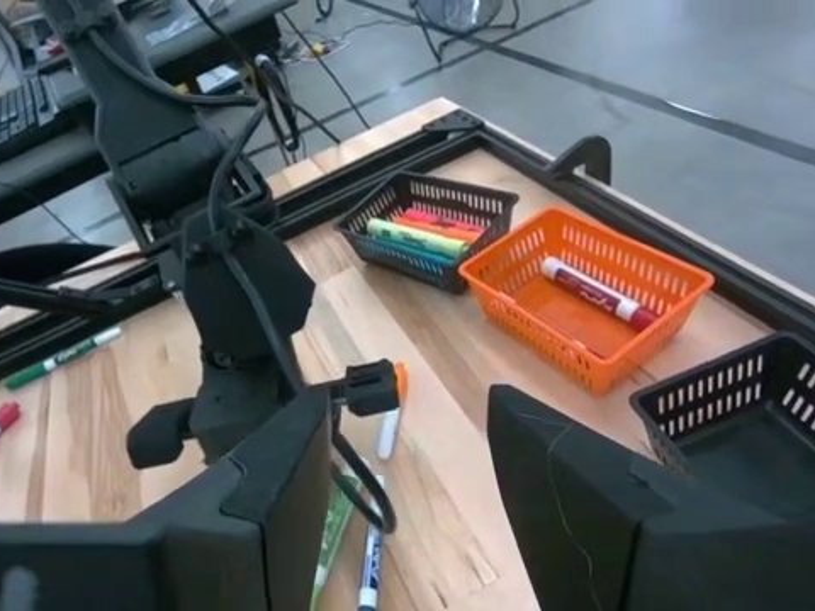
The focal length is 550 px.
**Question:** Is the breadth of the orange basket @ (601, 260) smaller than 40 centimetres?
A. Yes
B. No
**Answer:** A

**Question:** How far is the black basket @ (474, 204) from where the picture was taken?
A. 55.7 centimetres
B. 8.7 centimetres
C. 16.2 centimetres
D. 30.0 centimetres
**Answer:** A

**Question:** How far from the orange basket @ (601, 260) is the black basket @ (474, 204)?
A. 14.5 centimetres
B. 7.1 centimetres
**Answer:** A

